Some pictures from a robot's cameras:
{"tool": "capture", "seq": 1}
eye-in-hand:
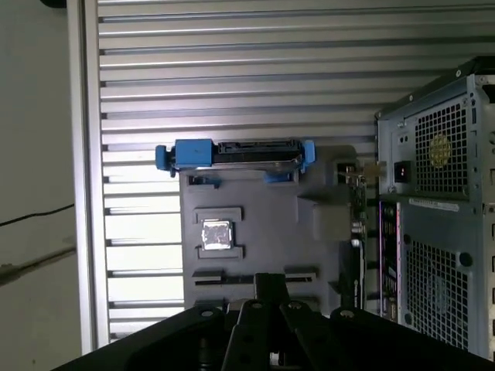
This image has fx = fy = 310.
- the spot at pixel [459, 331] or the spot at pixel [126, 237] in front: spot at pixel [459, 331]
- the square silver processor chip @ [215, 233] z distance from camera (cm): 36
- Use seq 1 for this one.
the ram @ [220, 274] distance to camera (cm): 36
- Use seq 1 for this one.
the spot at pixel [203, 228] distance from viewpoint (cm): 36
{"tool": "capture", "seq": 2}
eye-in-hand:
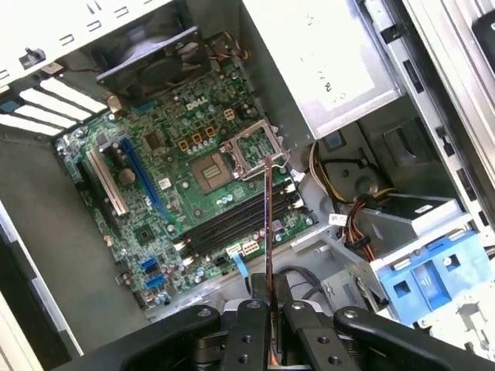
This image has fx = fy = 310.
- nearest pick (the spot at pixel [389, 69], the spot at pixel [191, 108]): spot at pixel [389, 69]
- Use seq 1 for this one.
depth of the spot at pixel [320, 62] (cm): 38
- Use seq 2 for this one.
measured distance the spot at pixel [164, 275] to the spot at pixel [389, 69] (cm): 32
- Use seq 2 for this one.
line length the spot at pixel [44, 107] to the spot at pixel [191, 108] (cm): 15
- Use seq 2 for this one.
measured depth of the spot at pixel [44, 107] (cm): 30
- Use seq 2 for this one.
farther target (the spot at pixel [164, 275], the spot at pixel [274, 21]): spot at pixel [164, 275]
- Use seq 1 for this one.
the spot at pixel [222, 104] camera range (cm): 38
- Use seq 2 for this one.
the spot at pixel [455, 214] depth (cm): 24
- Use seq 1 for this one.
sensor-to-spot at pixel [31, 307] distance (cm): 118
